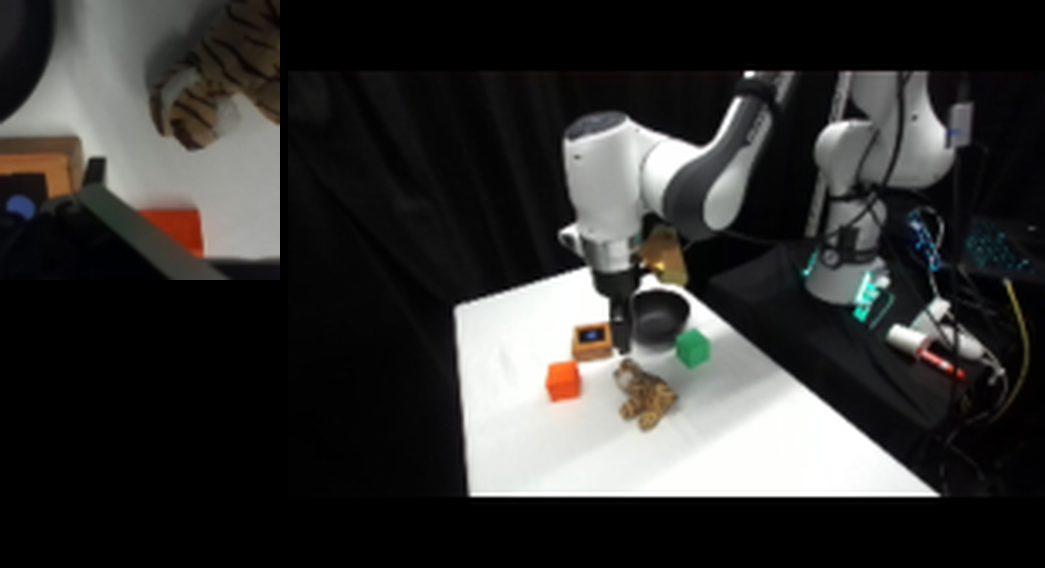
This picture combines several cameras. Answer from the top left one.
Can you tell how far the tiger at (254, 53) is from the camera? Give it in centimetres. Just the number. 21.2
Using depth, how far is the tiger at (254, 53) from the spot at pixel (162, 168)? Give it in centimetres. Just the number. 13.5
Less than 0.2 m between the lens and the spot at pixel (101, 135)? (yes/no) no
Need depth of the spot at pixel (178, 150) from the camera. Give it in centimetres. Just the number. 30.7
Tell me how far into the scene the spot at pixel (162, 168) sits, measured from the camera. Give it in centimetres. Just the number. 31.4
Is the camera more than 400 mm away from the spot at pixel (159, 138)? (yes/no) no
